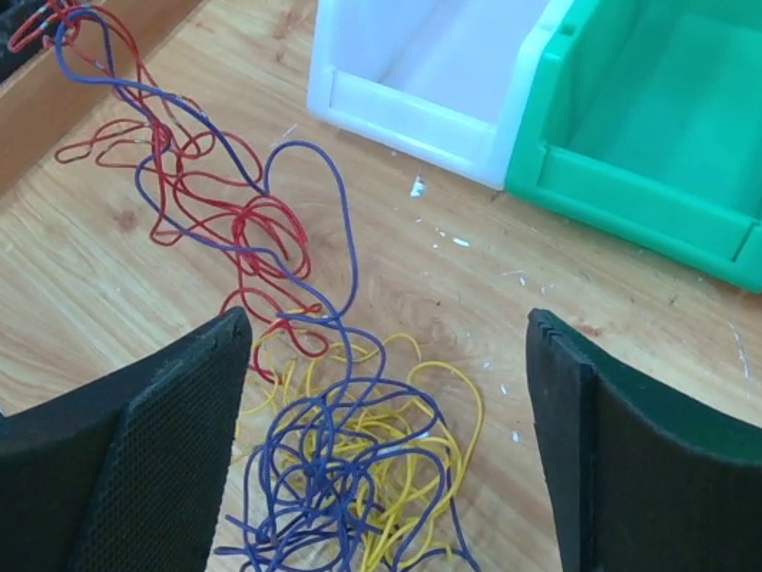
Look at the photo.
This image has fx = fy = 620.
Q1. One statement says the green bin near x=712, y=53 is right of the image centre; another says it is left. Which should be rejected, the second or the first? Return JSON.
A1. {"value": "the second"}

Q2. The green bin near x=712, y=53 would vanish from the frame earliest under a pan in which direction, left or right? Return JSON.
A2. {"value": "left"}

